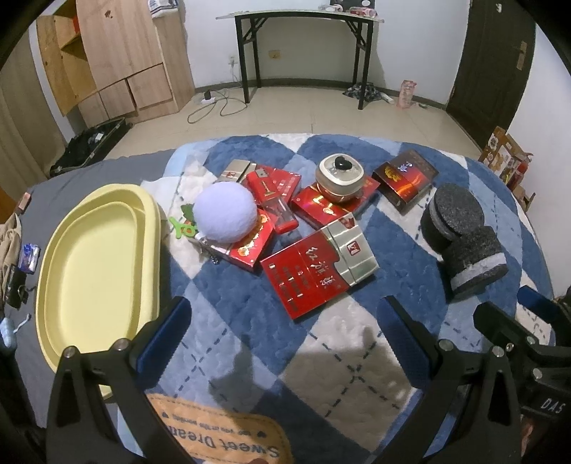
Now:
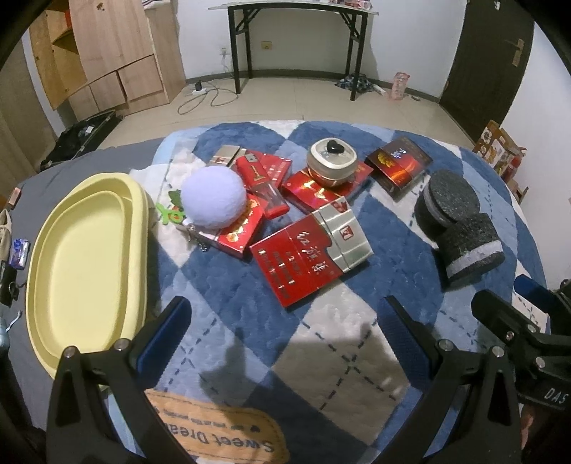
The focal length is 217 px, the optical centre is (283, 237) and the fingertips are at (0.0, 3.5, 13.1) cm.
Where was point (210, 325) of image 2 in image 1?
[221, 334]
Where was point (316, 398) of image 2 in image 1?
[322, 405]
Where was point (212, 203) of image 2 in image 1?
[224, 218]
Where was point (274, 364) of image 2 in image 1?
[282, 373]
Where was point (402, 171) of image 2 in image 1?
[408, 184]
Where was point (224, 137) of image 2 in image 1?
[235, 151]
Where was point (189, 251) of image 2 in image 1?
[201, 263]
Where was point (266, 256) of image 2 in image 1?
[276, 270]
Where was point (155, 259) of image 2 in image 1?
[167, 270]
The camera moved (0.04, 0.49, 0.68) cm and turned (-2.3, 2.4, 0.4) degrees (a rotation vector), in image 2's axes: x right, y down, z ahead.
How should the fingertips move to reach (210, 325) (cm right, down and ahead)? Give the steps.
Same point in image 1: (221, 334)
Lens distortion: too large to triangulate
Depth ≈ 16.5 cm
Right of the camera ≈ -6.1 cm
Down from the camera ≈ 7.4 cm
From the fingertips = (right, down, depth) − fingertips = (-6.1, 7.4, 16.5) − (0.0, 3.5, 13.1) = (-6.1, 3.9, 3.4) cm
If I closed now, would that point be between the fingertips? no
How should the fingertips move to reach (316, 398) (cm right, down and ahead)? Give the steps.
Same point in image 1: (322, 405)
Lens distortion: too large to triangulate
Depth ≈ 13.6 cm
Right of the camera ≈ 2.7 cm
Down from the camera ≈ 12.8 cm
From the fingertips = (right, down, depth) − fingertips = (2.7, 12.8, 13.6) − (0.0, 3.5, 13.1) = (2.7, 9.3, 0.5) cm
If I closed now, would that point be between the fingertips? no
